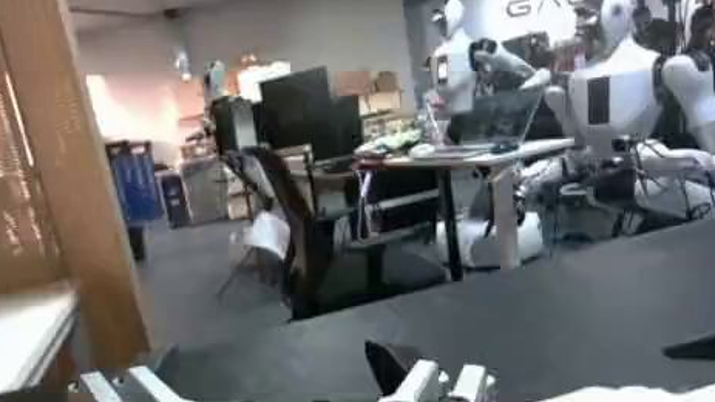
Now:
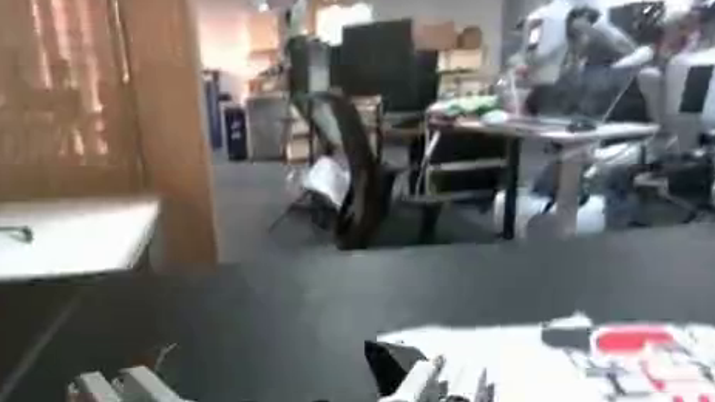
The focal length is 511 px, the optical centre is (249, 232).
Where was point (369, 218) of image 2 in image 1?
[313, 269]
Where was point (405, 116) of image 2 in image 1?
[335, 161]
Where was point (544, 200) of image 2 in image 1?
[482, 223]
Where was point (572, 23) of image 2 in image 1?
[474, 55]
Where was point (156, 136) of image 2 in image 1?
[66, 219]
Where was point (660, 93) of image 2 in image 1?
[567, 108]
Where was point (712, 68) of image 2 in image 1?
[608, 79]
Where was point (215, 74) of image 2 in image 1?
[147, 146]
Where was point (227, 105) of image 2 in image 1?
[163, 174]
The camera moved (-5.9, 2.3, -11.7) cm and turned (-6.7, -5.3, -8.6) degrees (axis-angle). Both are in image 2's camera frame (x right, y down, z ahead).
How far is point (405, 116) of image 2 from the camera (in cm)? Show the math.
In image 1: (335, 161)
Lens distortion: small
Without the rotation = (335, 161) rotated by (6.7, 5.3, 8.6) degrees = (402, 115)
Parallax in x = 402 - 405 = -3 px, too small to triangulate
Depth by eye ~ 273.3 cm
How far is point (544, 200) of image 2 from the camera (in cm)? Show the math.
In image 1: (482, 223)
Lens distortion: small
Without the rotation = (482, 223) rotated by (6.7, 5.3, 8.6) degrees = (546, 202)
Parallax in x = 546 - 544 = 2 px, too small to triangulate
Depth by eye ~ 296.1 cm
